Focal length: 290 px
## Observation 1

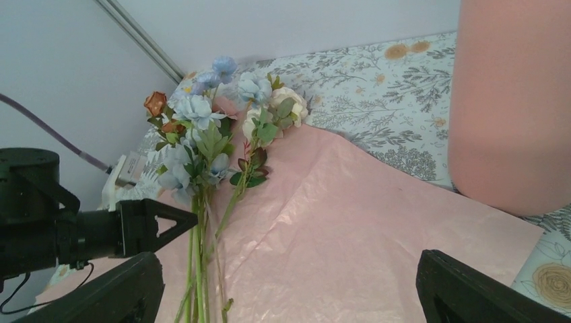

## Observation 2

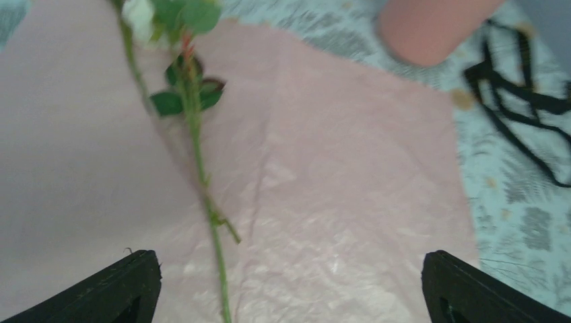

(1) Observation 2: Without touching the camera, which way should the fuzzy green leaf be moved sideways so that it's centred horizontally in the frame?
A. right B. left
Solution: A
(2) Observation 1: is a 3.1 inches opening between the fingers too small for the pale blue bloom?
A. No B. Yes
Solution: A
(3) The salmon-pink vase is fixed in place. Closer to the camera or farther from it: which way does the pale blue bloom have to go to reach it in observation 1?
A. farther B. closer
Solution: B
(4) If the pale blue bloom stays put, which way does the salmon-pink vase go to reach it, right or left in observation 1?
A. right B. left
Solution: B
